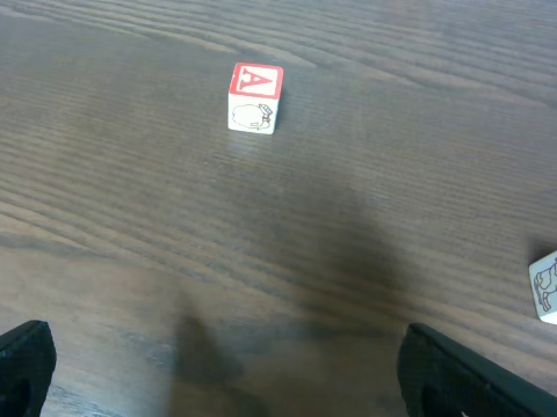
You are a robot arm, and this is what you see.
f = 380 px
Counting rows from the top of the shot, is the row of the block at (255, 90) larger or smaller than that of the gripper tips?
The row number is smaller for the block at (255, 90).

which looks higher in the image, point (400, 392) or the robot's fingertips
In the image, the robot's fingertips appear higher than point (400, 392).

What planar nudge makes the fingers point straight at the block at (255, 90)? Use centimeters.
Roughly 2.0 cm right and 3.7 cm up.

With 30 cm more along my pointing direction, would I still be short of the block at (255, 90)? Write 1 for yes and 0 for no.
0

